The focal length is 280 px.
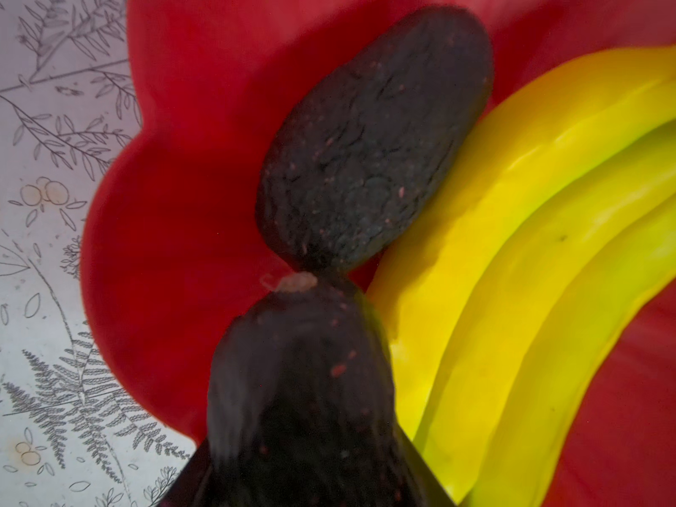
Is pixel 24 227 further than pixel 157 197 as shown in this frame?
Yes

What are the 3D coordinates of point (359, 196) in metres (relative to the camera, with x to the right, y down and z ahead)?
(0.005, -0.014, 0.079)

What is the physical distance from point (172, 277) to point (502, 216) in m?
0.108

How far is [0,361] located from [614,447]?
0.899ft

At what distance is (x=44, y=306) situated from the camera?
0.377 ft

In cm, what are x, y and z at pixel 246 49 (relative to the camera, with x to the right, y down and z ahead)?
(-2.7, -5.6, 8.3)

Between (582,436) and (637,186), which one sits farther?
(582,436)

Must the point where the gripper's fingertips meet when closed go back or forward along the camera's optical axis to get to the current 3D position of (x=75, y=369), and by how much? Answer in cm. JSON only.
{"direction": "forward", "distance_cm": 2.9}

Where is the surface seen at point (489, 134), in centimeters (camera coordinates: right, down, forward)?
(4.4, -3.3, 9.0)

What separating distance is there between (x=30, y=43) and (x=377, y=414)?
0.171m

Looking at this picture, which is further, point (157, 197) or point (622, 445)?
point (622, 445)

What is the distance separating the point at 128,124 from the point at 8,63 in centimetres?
4.7

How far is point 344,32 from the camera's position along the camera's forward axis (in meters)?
0.095

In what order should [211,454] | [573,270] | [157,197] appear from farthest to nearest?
[573,270] → [157,197] → [211,454]

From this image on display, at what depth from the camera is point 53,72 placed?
0.102m

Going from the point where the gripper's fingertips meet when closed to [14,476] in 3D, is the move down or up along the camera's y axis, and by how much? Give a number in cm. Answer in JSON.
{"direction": "down", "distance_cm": 5.3}

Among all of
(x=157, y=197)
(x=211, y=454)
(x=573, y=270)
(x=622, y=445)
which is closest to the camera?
(x=211, y=454)

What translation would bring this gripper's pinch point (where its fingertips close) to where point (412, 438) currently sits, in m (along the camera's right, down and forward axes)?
(0.034, 0.005, 0.004)

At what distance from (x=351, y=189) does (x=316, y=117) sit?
0.021m

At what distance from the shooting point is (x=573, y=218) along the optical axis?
0.099 meters

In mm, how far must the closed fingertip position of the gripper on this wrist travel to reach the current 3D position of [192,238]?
72

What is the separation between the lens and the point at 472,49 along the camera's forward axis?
84 mm

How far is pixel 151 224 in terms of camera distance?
0.085 metres

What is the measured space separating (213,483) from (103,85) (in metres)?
0.138

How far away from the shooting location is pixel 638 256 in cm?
11.0

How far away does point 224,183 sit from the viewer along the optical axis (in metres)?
0.100

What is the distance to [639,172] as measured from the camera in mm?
97
